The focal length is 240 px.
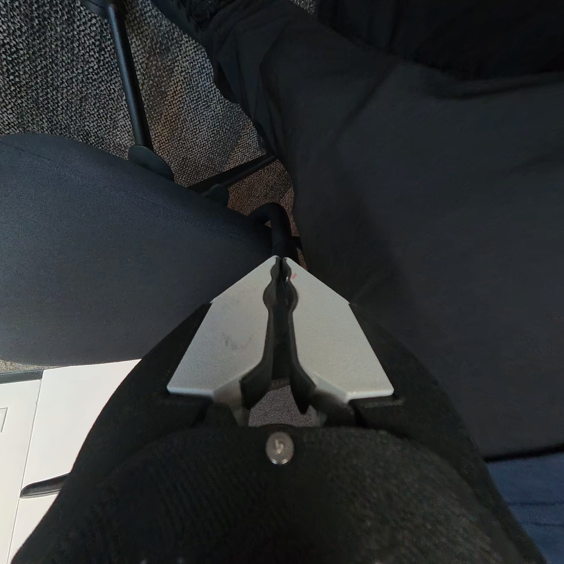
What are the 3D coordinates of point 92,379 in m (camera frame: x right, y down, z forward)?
(-1.290, 0.665, 1.616)

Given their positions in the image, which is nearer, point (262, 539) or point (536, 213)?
point (262, 539)

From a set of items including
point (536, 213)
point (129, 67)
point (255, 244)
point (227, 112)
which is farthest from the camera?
point (227, 112)

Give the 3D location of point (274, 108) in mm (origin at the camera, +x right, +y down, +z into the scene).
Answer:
(-8, -198, 273)

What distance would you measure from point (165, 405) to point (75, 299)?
39.0 centimetres

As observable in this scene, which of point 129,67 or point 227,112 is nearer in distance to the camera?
point 129,67

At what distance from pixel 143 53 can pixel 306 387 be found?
719 millimetres

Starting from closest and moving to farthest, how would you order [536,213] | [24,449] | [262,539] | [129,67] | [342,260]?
[262,539]
[536,213]
[342,260]
[129,67]
[24,449]

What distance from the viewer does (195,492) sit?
44 mm

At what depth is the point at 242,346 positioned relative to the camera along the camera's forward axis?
7.7 cm

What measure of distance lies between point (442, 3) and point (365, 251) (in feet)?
1.110

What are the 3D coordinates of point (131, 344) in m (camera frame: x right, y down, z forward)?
(-0.298, 0.124, 0.471)

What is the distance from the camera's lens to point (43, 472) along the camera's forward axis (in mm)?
1280

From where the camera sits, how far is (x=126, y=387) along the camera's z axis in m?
0.065

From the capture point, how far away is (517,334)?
11.1 cm

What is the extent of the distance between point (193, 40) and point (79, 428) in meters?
1.977

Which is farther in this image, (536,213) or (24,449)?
(24,449)

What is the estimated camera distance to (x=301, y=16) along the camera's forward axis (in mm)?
295

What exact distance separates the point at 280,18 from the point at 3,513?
7.136ft

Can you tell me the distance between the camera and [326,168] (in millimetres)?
182

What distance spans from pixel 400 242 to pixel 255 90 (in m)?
0.303

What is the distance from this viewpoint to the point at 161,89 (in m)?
0.548

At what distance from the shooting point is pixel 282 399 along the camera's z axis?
434mm
